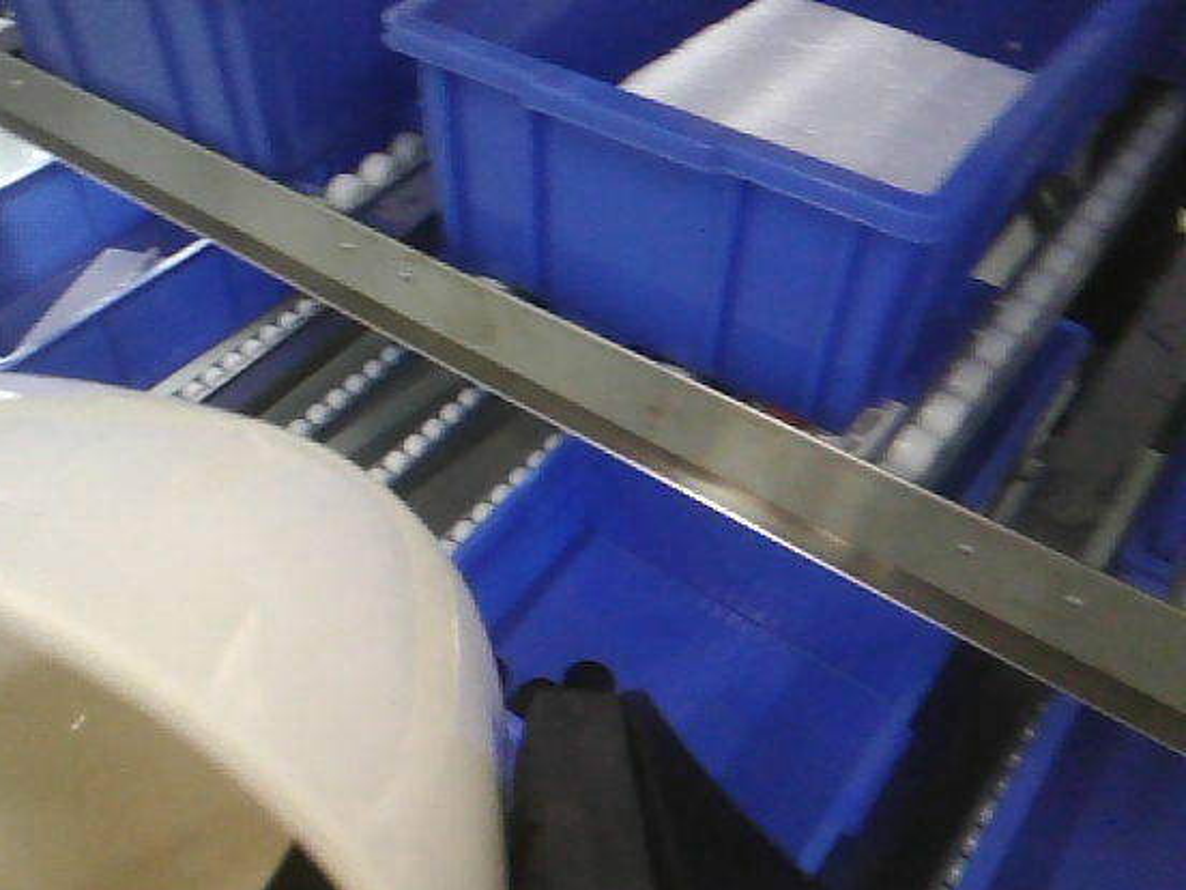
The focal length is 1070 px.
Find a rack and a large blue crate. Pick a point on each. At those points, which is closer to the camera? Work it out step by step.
Rack: at (1036, 607), depth ≈ 57.4 cm
Large blue crate: at (791, 676), depth ≈ 113.2 cm
Comparison: 57.4 < 113.2
Closer: rack
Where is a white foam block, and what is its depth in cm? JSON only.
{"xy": [873, 97], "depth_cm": 72.2}
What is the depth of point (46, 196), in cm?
156.2
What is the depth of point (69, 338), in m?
1.32
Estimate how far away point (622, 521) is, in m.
1.22
